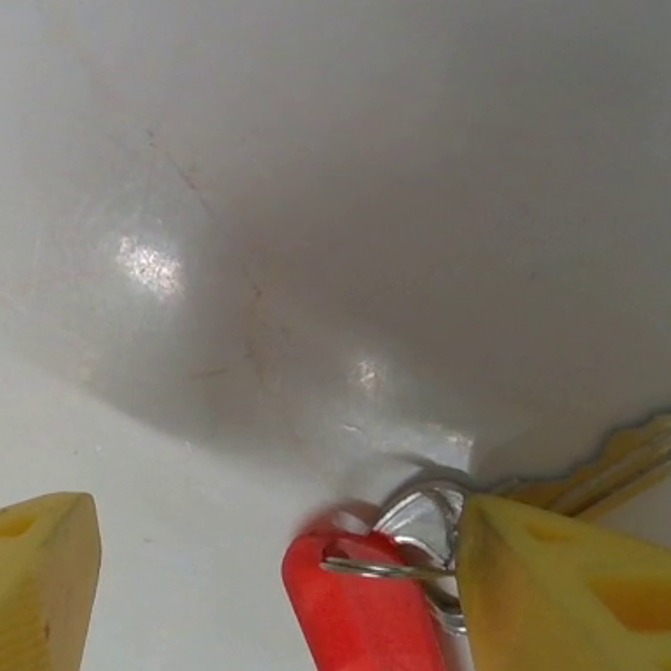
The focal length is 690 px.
Which way, left or right, should the view swing so the shot moves off the silver key located at (645, 447) and onto the red-headed key located at (366, 630)?
Left.

Counting pixel rows from the top of the image, which of the red-headed key located at (366, 630) or the silver key located at (645, 447) has the higher row index?
The red-headed key.

After trading the spots of the silver key located at (645, 447) and the red-headed key located at (366, 630), which way would the red-headed key located at (366, 630) have moved in the picture, left or right?
Right.

A caption banner slides in from one edge of the photo. From which edge, top or bottom, must it come to cover the silver key located at (645, 447) before the red-headed key located at (366, 630)?
Top.

